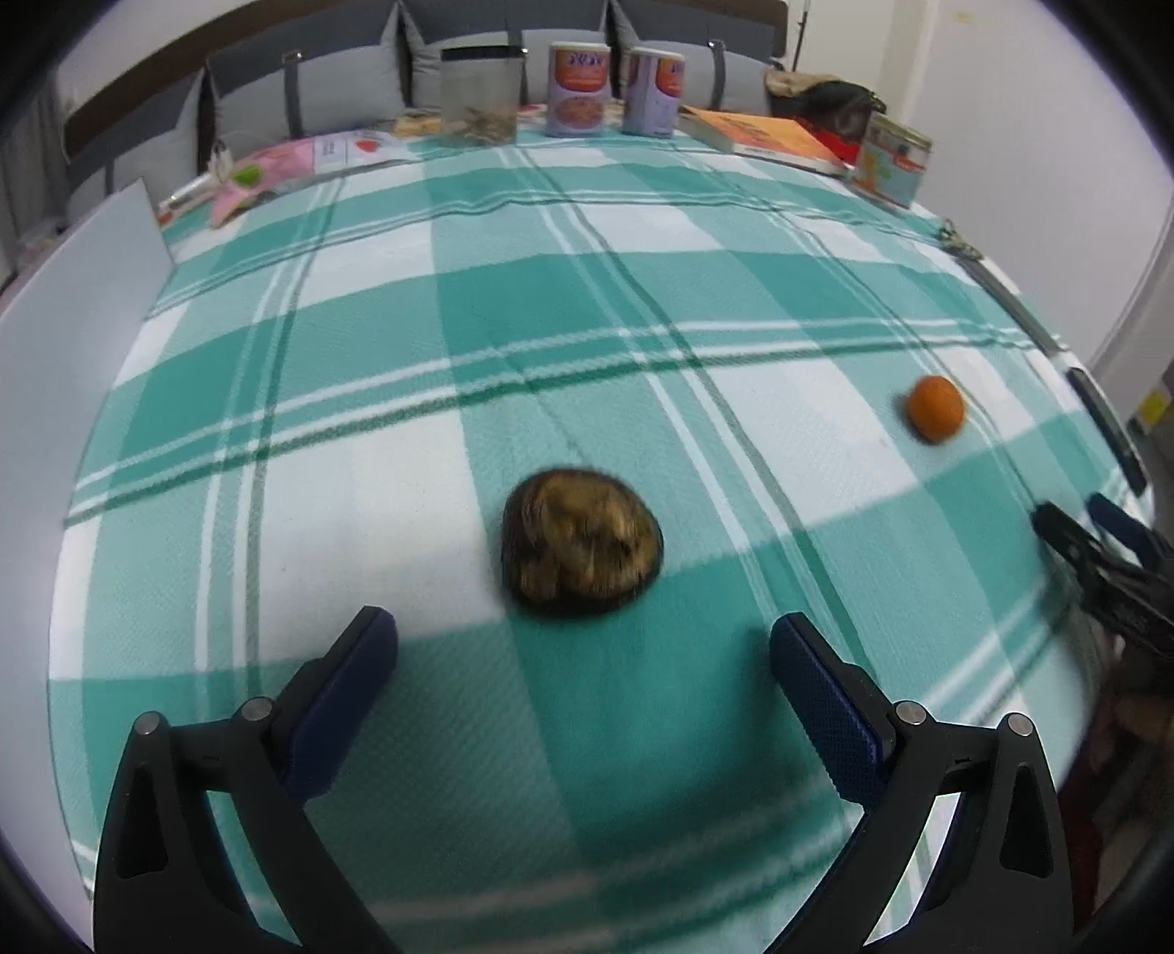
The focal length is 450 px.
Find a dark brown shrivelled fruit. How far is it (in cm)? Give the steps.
Position in the image: (582, 541)
Endpoints: (500, 540), (662, 540)
Apparent size = 662 - 500 = 162 px
True size ~ 4.0 cm
Depth = focal length * true size / apparent size = 450 * 4.0 / 162 = 11.1 cm
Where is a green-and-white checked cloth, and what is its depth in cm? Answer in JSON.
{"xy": [514, 309], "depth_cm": 18.7}
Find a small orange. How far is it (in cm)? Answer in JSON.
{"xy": [934, 408], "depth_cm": 15.3}
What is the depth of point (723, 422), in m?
0.157
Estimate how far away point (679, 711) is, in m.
0.102
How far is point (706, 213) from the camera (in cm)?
27.3
